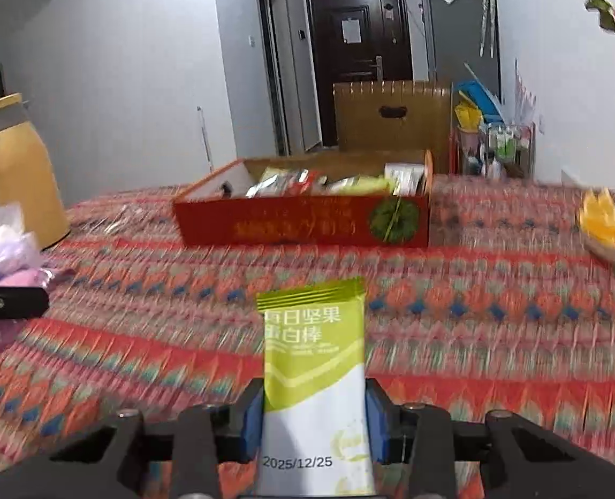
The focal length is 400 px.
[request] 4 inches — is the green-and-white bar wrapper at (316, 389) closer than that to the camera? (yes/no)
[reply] No
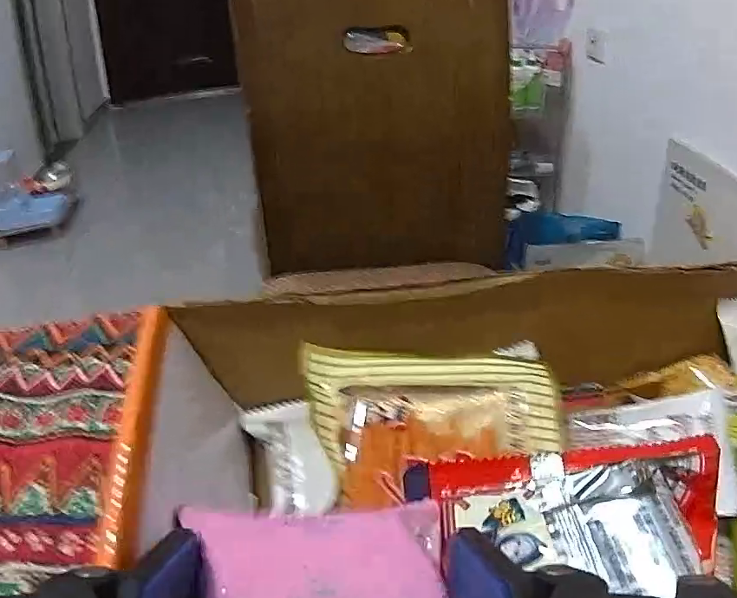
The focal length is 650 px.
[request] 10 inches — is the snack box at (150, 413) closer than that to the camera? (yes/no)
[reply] Yes
